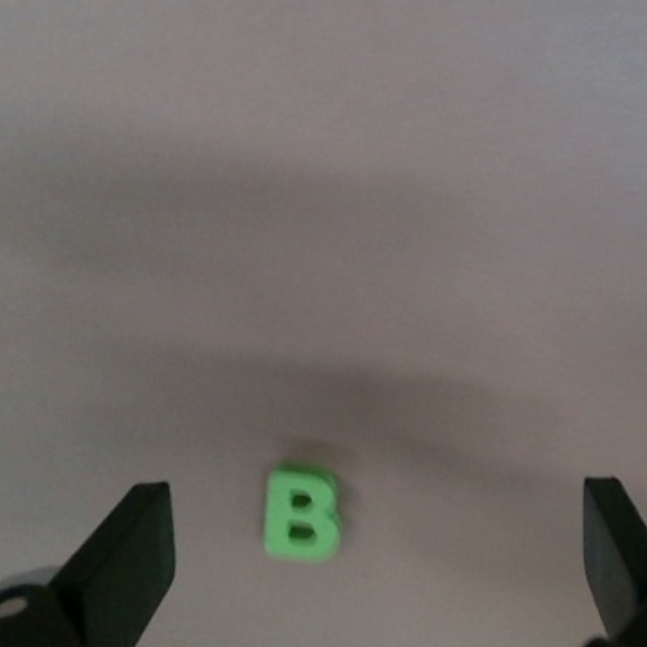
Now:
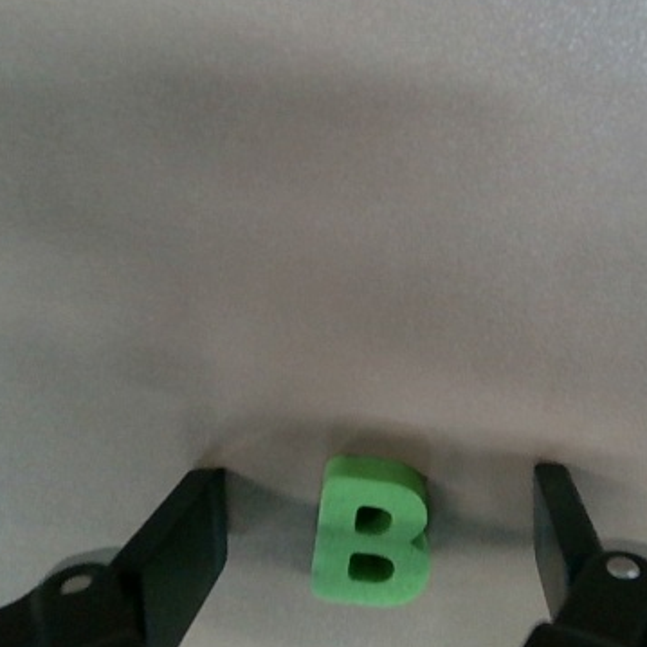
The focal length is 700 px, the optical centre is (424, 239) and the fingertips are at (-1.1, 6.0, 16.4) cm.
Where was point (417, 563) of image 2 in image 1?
[332, 531]
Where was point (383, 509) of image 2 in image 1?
[307, 494]
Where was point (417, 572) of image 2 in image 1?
[333, 537]
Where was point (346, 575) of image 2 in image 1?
[286, 541]
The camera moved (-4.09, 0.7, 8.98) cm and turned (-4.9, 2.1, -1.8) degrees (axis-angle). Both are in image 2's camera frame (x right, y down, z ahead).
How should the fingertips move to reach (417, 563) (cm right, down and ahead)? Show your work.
Match in image 1: (332, 531)
Lens distortion: small
Corrected for the turn = (332, 531) rotated by (4.9, -2.1, 1.8) degrees = (301, 461)
Disparity in x = 301 − 417 = -116 px
Pixels from centre = 301 − 424 = -123 px
Depth = (focal length × move right − pixels from centre × move ahead) / disparity = (700 × (-4.09) − (-123) × 8.98) / (-116) = (-2863 − (-1104.54)) / (-116) = -1758.46 / (-116) = 15.2 cm
Right of the camera = (x − centre x) × depth / focal length = (417 − 424) × 15.2 / 700 = -0.2 cm
Down from the camera = (y − centre y) × depth / focal length = (563 − 239) × 15.2 / 700 = 7.0 cm
From the fingertips = (right, down, depth) − fingertips = (-0.2, 7.0, 15.2) − (-1.1, 6.0, 16.4) = (0.9, 1.0, -1.2) cm
Between the fingers? yes
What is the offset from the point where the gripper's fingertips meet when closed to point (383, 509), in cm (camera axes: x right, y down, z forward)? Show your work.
Match in image 1: (307, 494)
Lens distortion: small
Corrected for the turn = (307, 494) rotated by (4.9, -2.1, 1.8) degrees = (277, 426)
Disparity in x = 277 − 383 = -106 px
Pixels from centre = 277 − 424 = -147 px
Depth = (focal length × move right − pixels from centre × move ahead) / disparity = (700 × (-4.09) − (-147) × 8.98) / (-106) = (-2863 − (-1320.06)) / (-106) = -1542.94 / (-106) = 14.6 cm
Right of the camera = (x − centre x) × depth / focal length = (383 − 424) × 14.6 / 700 = -0.9 cm
Down from the camera = (y − centre y) × depth / focal length = (509 − 239) × 14.6 / 700 = 5.6 cm
From the fingertips = (right, down, depth) − fingertips = (-0.9, 5.6, 14.6) − (-1.1, 6.0, 16.4) = (0.2, -0.4, -1.8) cm
Between the fingers? yes
